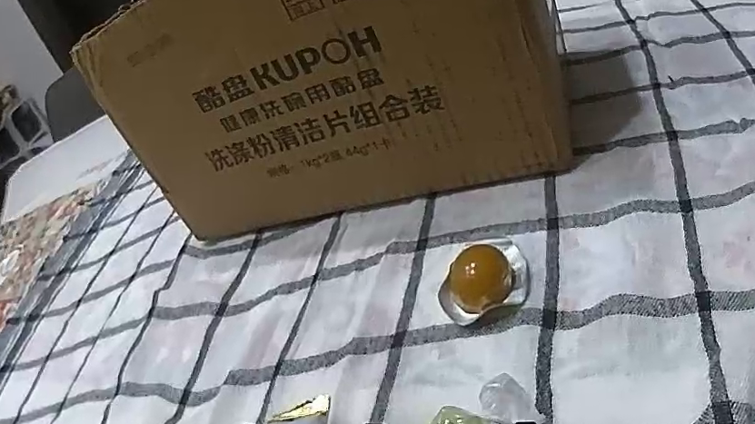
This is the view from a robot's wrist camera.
Query: Planning a pinch grasp: is the small amber sweet narrower than the 0.5 inches finger gap?
[A] Yes
[B] No
Result: B
Query: Give me the range from the camera to the small amber sweet.
[A] 4.9 inches
[B] 8.4 inches
Result: B
Query: From this vantage point, how far off is the box at (366,50)?
[A] 34.4 inches
[B] 17.3 inches
[C] 8.7 inches
Result: C
